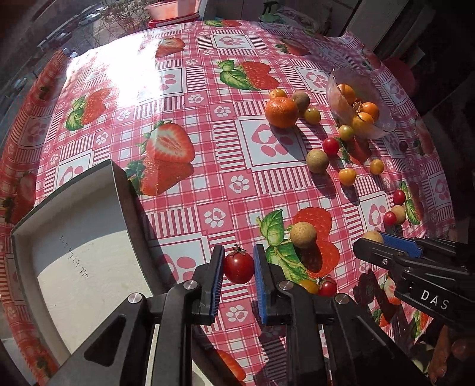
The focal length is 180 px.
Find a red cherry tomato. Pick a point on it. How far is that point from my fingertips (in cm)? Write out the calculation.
Where the fingertips would meet: at (238, 250), depth ≈ 13.1 cm
Red cherry tomato: at (238, 268), depth ≈ 10.5 cm
Ahead = object depth − fingertip depth = 10.5 − 13.1 = -2.6 cm
Right of the fingertips ≈ 0.0 cm
Down from the fingertips ≈ 0.5 cm
Distance = √(ahead² + right² + down²) = √((-2.6)² + 0.0² + 0.5²) = 2.6 cm
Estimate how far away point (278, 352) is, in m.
0.142
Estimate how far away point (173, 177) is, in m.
0.172
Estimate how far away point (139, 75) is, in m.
0.201
